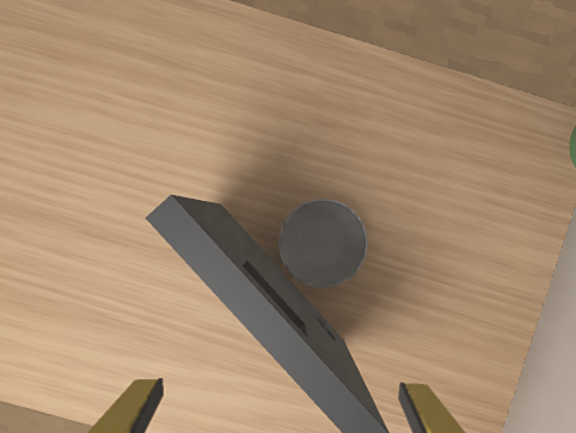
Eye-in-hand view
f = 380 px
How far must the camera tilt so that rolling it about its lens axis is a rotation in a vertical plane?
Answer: 89 degrees.
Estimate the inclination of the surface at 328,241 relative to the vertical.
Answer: 90 degrees.
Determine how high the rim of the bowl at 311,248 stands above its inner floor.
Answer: 2.3 centimeters.
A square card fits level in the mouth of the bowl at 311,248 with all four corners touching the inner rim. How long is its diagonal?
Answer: 9.6 centimeters.
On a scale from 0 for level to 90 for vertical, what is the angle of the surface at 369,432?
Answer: 0 degrees.
